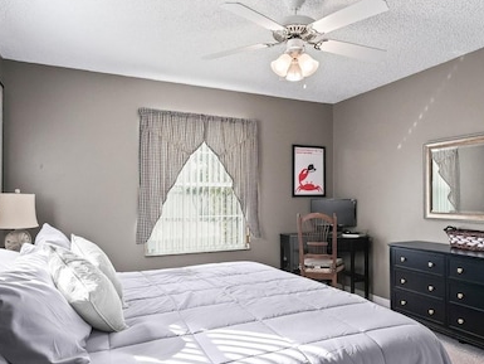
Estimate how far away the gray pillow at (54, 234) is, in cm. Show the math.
Endpoints: (34, 237), (70, 242)
Physical size: about 25.7 cm
Size in the image = sqrt((70 - 34)^2 + (242 - 237)^2) = 36 px
Focal length: about 380 px
Depth = focal length * physical size / size in the image = 380 * 25.7 / 36 = 271.3 cm
